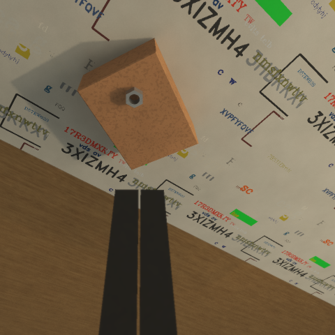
- Depth reading at the nut at x=133, y=102 (centimeters)?
- 22.5 cm
- Depth reading at the box at x=144, y=121 (centimeters)?
- 24.2 cm
- Depth reading at point x=75, y=209 (centimeters)?
- 147.7 cm
- Depth reading at point x=206, y=128 (centimeters)?
- 29.1 cm
- Depth reading at point x=107, y=48 (centimeters)?
- 23.4 cm
- Depth reading at point x=269, y=222 (centimeters)?
- 39.2 cm
- Find the depth of point x=221, y=233. Give it in centimeters.
- 40.0 cm
- How far is point x=209, y=8 from me, looking through this camera (centimeters)?
- 22.2 cm
